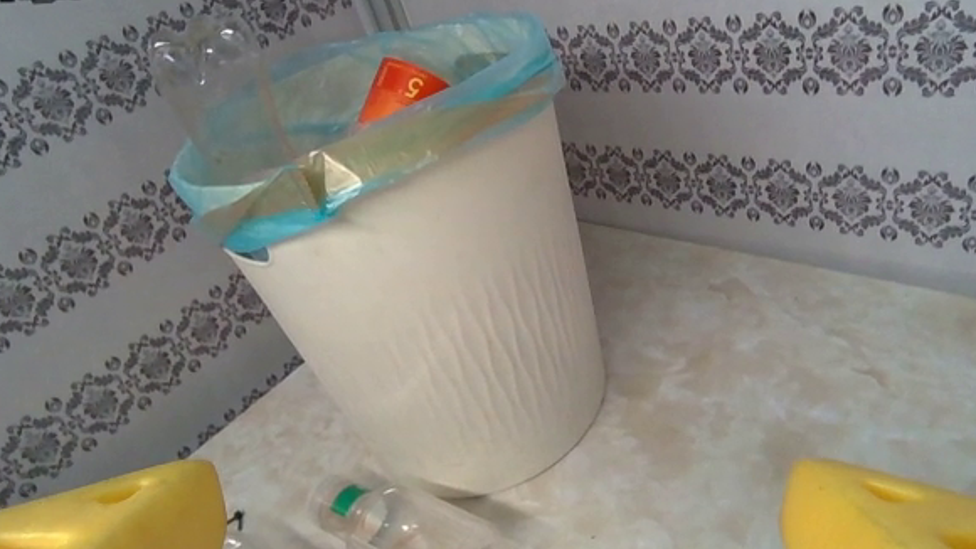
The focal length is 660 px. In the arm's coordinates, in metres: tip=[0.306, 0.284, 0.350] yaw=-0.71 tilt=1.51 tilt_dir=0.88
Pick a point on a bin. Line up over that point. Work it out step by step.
Bin: at (450, 303)
Going straight down, the gripper lands: below the image
Offset right in the image ≈ -0.075 m
Offset up in the image ≈ 0.270 m
Image right, in the arm's axes = (cos(yaw), sin(yaw)) = (cos(-0.71), sin(-0.71)) = (0.758, -0.652)
Image up, in the arm's axes = (-sin(yaw), cos(yaw)) = (0.652, 0.758)
Move = offset right × image right + offset up × image up = -0.075 × (0.758, -0.652) + 0.270 × (0.652, 0.758) = (0.119, 0.254) m
New position = tip + move = (0.306, 0.284) + (0.119, 0.254) = (0.425, 0.538) m
Length of the move = √(0.119² + 0.254²) = 0.280 m
Lined up before moving (within 0.02 m)? 0.280 ≥ 0.02, so no
